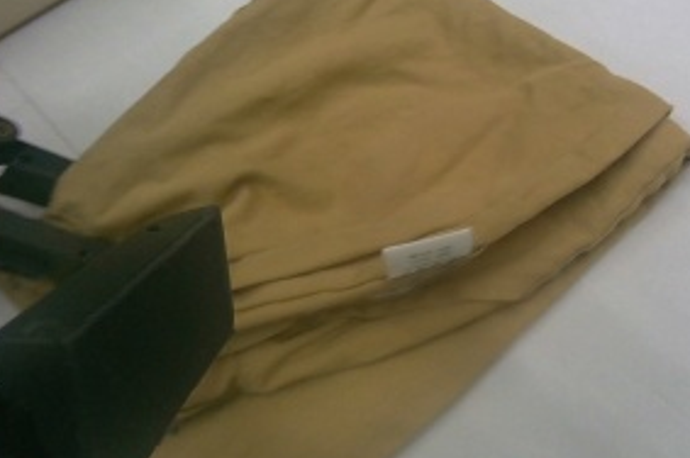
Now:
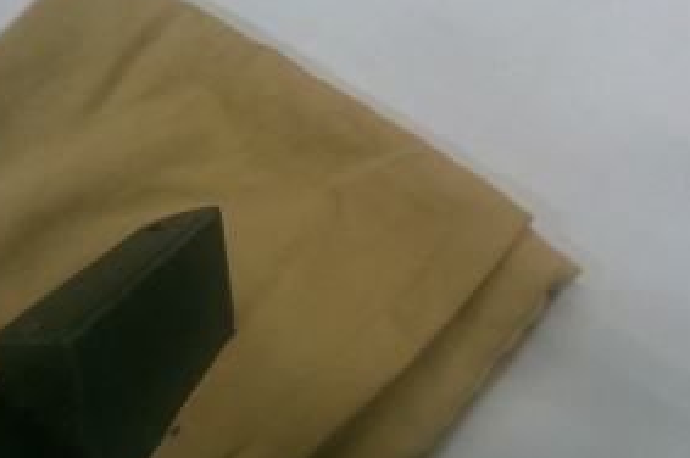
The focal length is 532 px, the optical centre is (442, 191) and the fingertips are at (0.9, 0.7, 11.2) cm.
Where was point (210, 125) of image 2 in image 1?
[434, 37]
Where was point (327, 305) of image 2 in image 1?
[523, 151]
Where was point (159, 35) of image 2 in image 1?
out of view
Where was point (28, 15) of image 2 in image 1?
out of view
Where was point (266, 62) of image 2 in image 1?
out of view
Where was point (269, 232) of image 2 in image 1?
[475, 109]
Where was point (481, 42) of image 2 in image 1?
[625, 7]
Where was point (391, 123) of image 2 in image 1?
[566, 44]
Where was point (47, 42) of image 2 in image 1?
out of view
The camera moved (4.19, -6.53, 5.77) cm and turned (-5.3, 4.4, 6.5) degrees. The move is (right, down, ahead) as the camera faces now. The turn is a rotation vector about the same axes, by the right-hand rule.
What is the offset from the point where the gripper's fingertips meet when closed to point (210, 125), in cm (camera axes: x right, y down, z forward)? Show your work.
Same point in image 1: (434, 37)
Lens distortion: small
With the camera's turn undone = (434, 37) rotated by (5.3, -4.4, -6.5) degrees = (371, -15)
Shift in x = 371 - 210 = 161 px
Pixels from centre = 371 - 442 = -71 px
Depth = (focal length * move right - pixels from centre * move ahead) / shift = (532 * 4.19 - (-71) * 5.77) / 161 = (2229.08 - (-409.67)) / 161 = 2638.75 / 161 = 16.4 cm
Right of the camera = (x - centre x) * depth / focal length = (210 - 442) * 16.4 / 532 = -7.2 cm
Down from the camera = (y - centre y) * depth / focal length = (125 - 191) * 16.4 / 532 = -2.0 cm
From the fingertips = (right, down, depth) - fingertips = (-7.2, -2.0, 16.4) - (0.9, 0.7, 11.2) = (-8.1, -2.7, 5.2) cm
Between the fingers? no
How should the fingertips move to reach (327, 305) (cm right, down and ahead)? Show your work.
Same point in image 1: (523, 151)
Lens distortion: small
With the camera's turn undone = (523, 151) rotated by (5.3, -4.4, -6.5) degrees = (475, 95)
Shift in y = 95 - 305 = -210 px
Pixels from centre = 95 - 191 = -96 px
Depth = (focal length * move down - pixels from centre * move ahead) / shift = (532 * (-6.53) - (-96) * 5.77) / (-210) = (-3473.96 - (-553.92)) / (-210) = -2920.04 / (-210) = 13.9 cm
Right of the camera = (x - centre x) * depth / focal length = (327 - 442) * 13.9 / 532 = -3.0 cm
Down from the camera = (y - centre y) * depth / focal length = (305 - 191) * 13.9 / 532 = 3.0 cm
From the fingertips = (right, down, depth) - fingertips = (-3.0, 3.0, 13.9) - (0.9, 0.7, 11.2) = (-3.9, 2.3, 2.7) cm
Between the fingers? no
